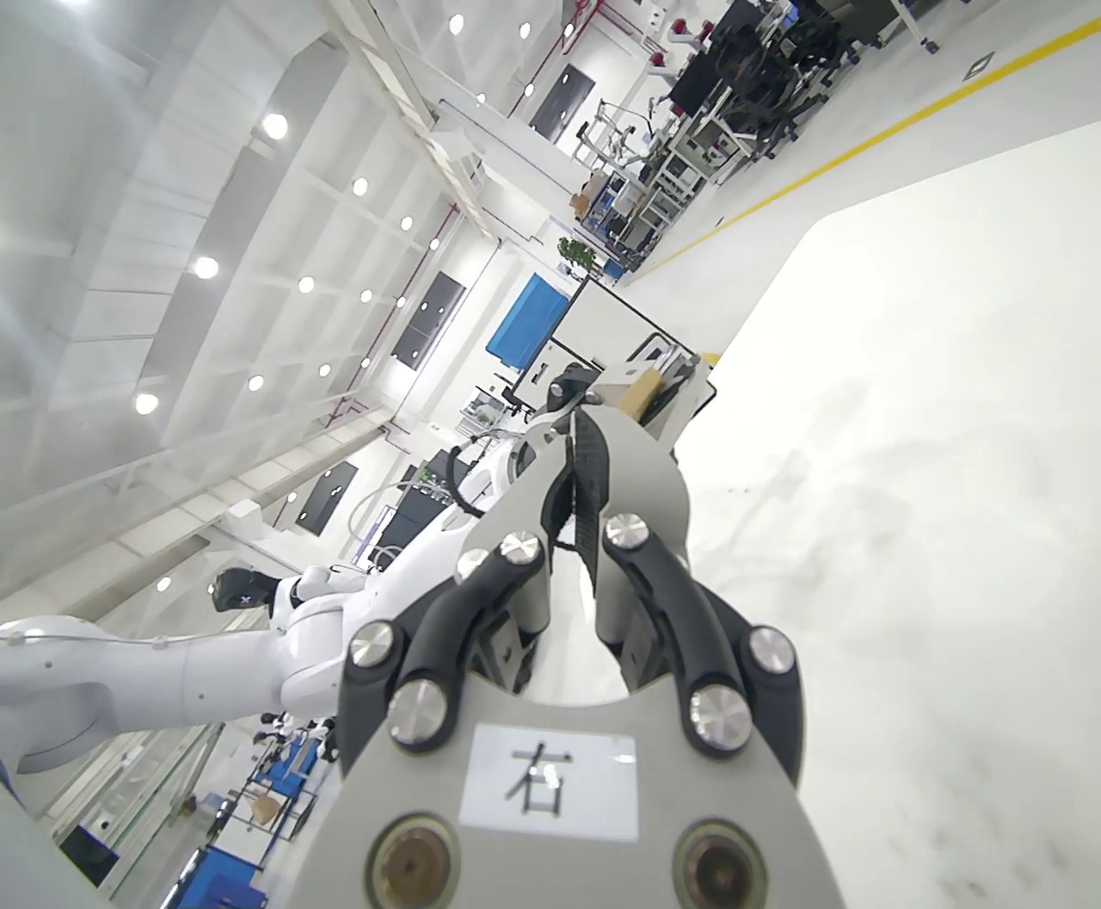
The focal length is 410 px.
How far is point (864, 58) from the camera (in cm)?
278.8
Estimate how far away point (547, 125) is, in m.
5.538
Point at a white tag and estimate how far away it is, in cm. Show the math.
Position in the image: (529, 781)
Edges: (466, 774), (637, 790)
Size in pixels = sqrt((637 - 466)^2 + (790 - 774)^2) = 172 px
True size: about 2.3 cm
Distance = focal length * true size / size in pixels = 410 * 2.3 / 172 = 5.5 cm
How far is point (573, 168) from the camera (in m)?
4.784
